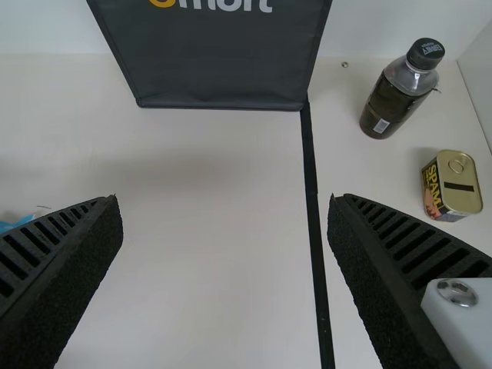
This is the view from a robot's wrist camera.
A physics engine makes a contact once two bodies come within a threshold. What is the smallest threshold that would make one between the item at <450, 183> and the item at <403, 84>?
3 inches

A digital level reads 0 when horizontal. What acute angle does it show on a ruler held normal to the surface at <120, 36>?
1 degree

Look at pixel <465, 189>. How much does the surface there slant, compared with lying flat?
0 degrees

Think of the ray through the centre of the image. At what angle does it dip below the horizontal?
65 degrees

